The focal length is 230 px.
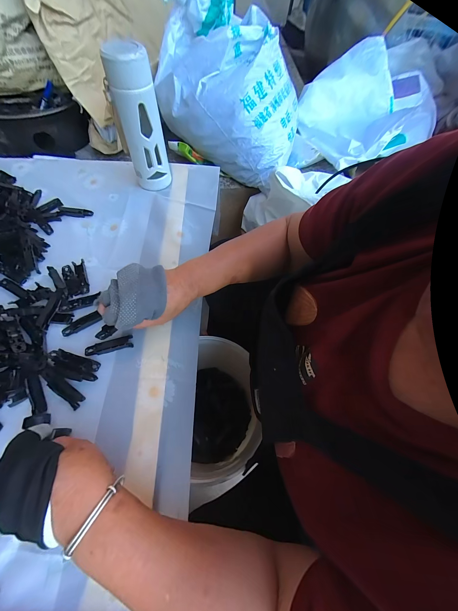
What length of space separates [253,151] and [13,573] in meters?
0.794

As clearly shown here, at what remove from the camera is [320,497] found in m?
0.202

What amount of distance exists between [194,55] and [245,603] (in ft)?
2.884

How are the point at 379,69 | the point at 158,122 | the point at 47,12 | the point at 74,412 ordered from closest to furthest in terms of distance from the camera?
the point at 74,412 < the point at 158,122 < the point at 47,12 < the point at 379,69

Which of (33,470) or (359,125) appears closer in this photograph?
(33,470)

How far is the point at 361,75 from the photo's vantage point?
2.217 ft

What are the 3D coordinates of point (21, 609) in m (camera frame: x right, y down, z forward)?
(-0.198, 0.289, 0.223)

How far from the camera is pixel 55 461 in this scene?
210 millimetres

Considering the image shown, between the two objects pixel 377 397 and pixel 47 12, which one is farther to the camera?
pixel 47 12

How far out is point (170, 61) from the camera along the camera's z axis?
21.99 inches

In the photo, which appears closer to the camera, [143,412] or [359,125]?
[143,412]

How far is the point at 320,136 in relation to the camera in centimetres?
72.8

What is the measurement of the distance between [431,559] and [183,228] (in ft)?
1.618

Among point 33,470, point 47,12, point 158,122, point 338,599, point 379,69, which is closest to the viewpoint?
point 338,599

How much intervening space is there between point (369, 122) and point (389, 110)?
6.1cm

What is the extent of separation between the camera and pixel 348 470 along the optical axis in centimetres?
18.0

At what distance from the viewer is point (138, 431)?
296mm

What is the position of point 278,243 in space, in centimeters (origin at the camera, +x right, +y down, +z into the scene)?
(7.6, -9.5, 36.1)

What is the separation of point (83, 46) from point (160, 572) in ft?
3.137

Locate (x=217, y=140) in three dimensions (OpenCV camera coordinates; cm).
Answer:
(-2.8, -41.9, 59.4)

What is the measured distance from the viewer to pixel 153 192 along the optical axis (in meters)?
0.501

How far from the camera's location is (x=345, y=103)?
0.704 metres

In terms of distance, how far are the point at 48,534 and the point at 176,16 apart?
92.5cm
